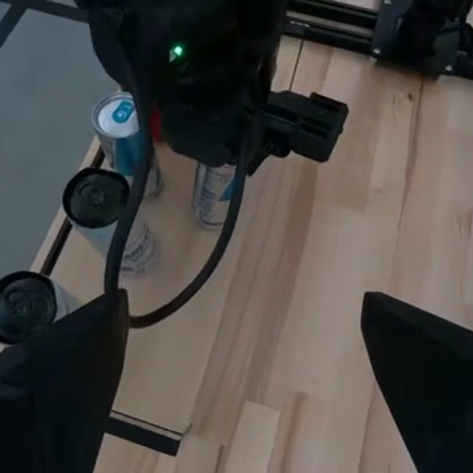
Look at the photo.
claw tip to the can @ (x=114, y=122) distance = 13 in.
